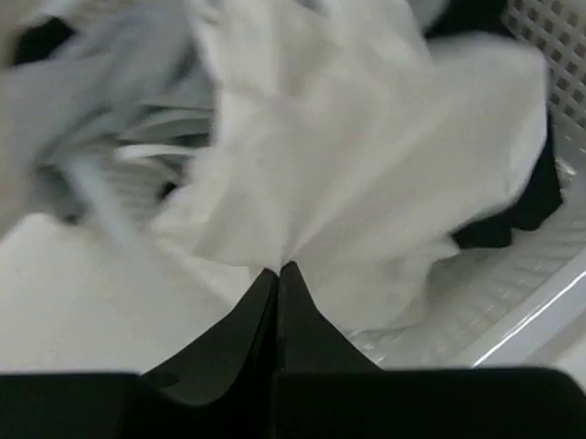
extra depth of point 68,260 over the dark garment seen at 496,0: 0.151 metres
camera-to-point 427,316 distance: 0.323 metres
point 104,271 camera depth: 0.409 metres
